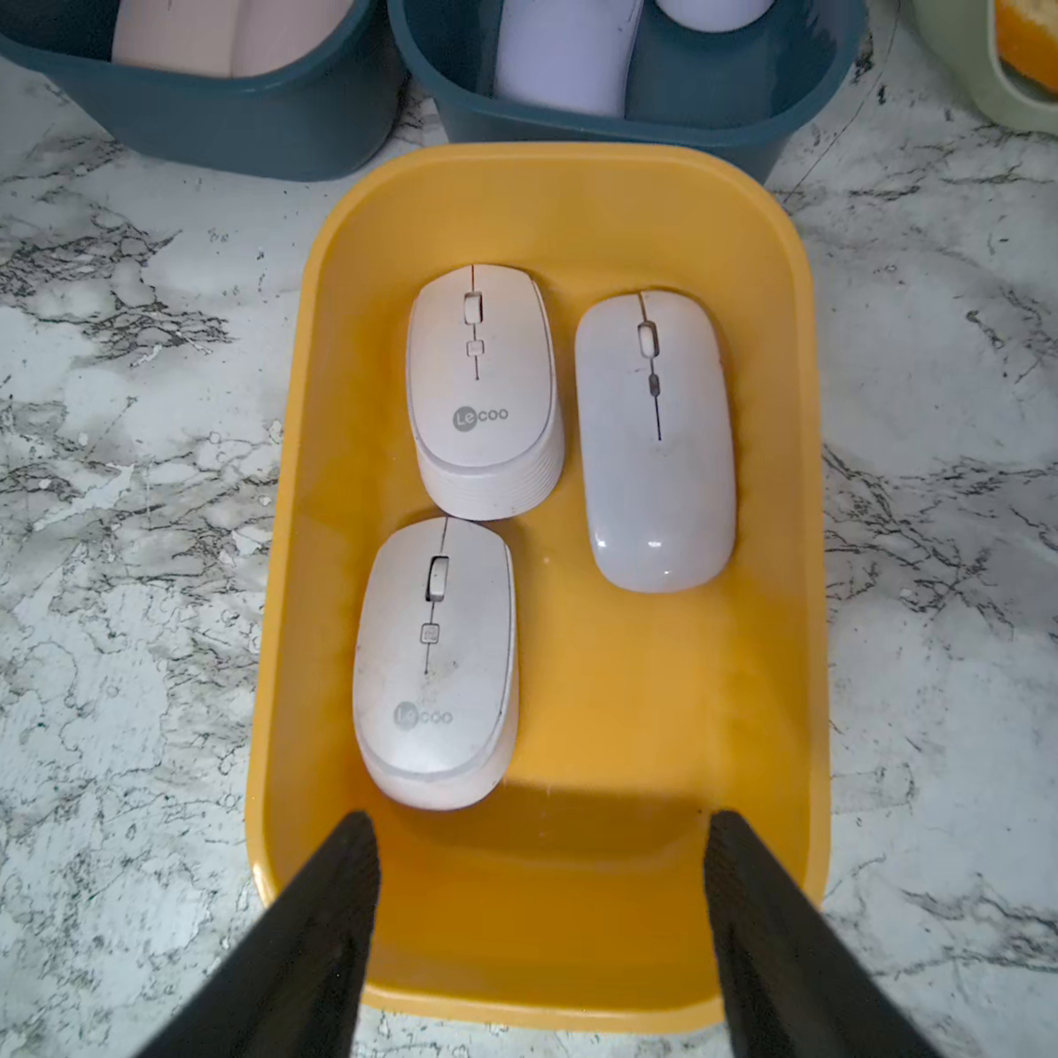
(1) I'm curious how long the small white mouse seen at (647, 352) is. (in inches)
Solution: Roughly 4.1 in
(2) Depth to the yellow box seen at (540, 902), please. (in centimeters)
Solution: Roughly 20.7 cm
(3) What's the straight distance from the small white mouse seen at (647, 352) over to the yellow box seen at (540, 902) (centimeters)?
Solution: Roughly 18.5 cm
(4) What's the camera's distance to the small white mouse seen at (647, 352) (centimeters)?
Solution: Roughly 21.6 cm
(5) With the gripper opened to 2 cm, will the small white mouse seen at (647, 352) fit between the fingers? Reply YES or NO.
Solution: NO
